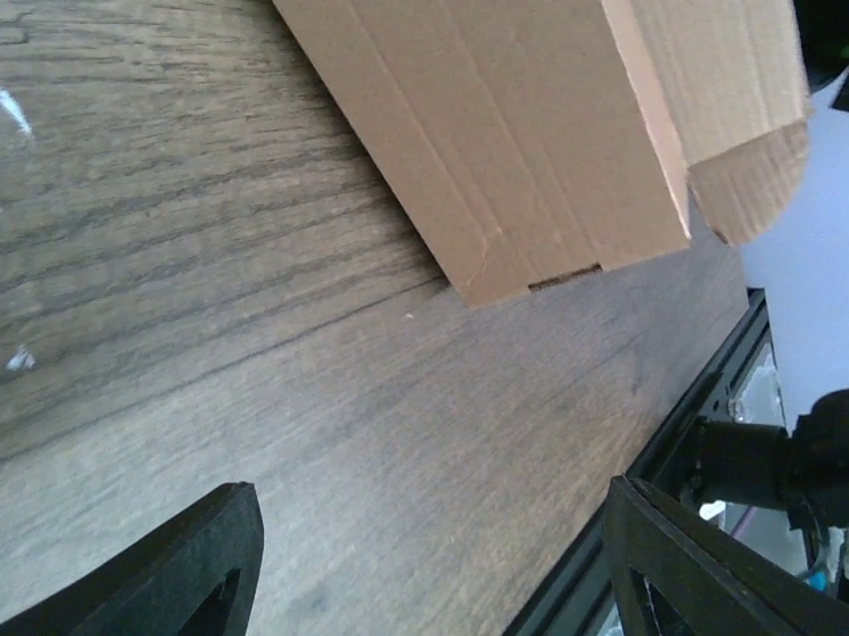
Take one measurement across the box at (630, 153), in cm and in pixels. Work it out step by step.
Physical size ≈ 15.3 cm
Endpoints: (369, 153), (807, 153)
Size in pixels = 807 − 369 = 438 px
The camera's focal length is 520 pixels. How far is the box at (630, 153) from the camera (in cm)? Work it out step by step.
Depth = focal length × physical size ÷ size in pixels = 520 × 15.3 ÷ 438 = 18.2 cm
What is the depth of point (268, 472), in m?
0.17
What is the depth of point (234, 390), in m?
0.17
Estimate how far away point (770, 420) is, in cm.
61.1
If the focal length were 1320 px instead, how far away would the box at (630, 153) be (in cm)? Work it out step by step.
Depth = focal length × physical size ÷ size in pixels = 1320 × 15.3 ÷ 438 = 46.1 cm
